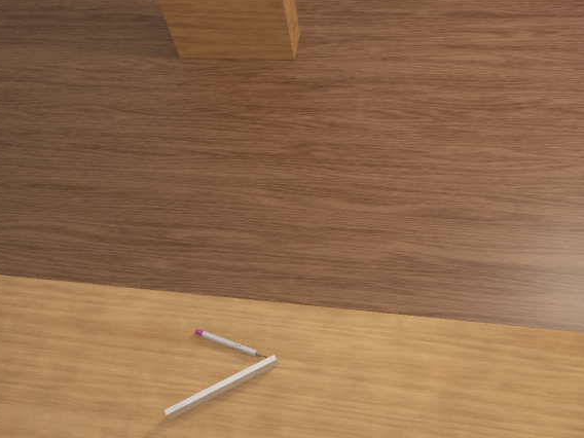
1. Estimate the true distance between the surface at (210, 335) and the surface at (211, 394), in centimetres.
9.9 cm
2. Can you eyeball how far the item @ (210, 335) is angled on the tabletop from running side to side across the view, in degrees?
23°
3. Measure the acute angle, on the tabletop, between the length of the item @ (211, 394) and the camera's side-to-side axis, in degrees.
25°
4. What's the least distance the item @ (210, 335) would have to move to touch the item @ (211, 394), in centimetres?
0.8 cm
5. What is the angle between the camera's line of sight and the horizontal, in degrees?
57°
